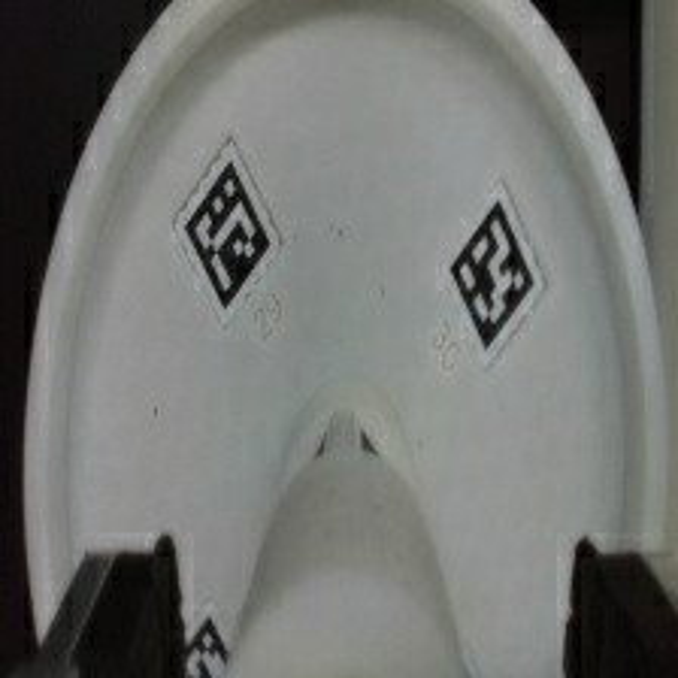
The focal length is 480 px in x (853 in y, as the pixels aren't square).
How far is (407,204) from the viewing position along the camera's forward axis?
0.161 m

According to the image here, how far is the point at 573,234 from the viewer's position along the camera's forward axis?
162 mm

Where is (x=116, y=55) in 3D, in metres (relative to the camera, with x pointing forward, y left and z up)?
(0.158, 0.075, 0.051)

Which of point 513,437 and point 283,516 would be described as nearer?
point 283,516

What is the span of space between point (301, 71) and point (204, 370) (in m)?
0.065

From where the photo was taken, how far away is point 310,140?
0.159 m

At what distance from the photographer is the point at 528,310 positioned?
0.537ft

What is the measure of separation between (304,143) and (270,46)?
2.0cm

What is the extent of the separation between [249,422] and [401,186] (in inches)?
2.70

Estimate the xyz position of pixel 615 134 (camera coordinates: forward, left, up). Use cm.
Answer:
(16.2, -9.2, 3.8)

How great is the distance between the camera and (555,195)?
0.161 meters

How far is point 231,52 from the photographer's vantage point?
15.6cm

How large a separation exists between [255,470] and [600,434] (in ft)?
0.392

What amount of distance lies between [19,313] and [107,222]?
37 mm

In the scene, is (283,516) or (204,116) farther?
(204,116)

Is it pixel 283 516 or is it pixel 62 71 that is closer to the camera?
pixel 283 516

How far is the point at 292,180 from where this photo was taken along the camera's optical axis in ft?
0.523

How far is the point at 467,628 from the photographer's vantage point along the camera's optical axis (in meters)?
0.170

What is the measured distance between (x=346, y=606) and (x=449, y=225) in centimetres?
10.9

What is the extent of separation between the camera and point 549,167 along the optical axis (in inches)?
6.30

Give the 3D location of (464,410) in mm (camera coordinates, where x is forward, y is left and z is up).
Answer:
(165, -42, -15)
